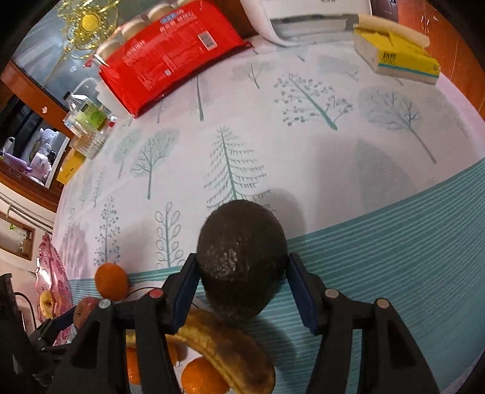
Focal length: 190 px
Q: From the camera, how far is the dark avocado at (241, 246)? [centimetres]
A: Roughly 9.3cm.
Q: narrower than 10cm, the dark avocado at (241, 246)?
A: Yes.
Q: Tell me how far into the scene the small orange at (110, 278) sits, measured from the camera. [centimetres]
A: Roughly 14.8cm.
